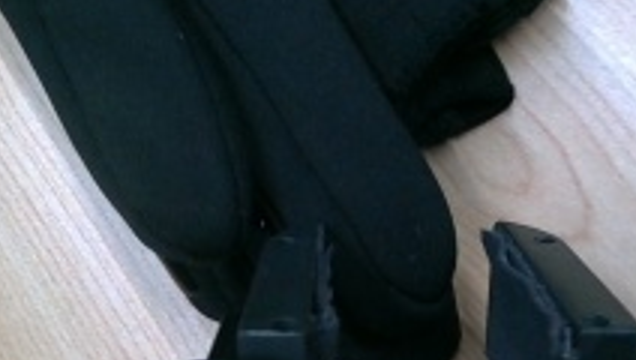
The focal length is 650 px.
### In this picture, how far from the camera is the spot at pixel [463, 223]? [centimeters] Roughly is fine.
12cm

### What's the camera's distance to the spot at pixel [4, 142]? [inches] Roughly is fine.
6in

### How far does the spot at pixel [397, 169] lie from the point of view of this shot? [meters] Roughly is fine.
0.10m

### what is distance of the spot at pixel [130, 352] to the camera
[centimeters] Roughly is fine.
13cm

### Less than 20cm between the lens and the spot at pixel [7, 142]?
Yes

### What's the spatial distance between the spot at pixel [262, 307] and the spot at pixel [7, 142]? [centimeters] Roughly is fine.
11cm

